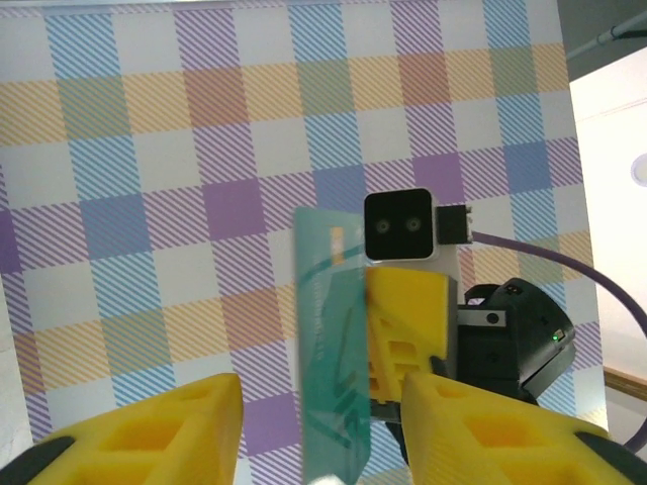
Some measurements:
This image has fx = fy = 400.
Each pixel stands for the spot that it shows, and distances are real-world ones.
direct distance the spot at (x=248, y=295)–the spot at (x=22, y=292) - 320 millimetres
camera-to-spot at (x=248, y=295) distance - 632 millimetres
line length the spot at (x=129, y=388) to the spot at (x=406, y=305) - 584 millimetres
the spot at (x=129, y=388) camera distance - 594 millimetres
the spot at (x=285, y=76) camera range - 641 millimetres
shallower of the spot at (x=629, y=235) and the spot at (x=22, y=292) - The spot at (x=22, y=292)
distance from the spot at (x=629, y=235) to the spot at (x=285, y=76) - 1909 millimetres
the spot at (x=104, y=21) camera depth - 583 millimetres
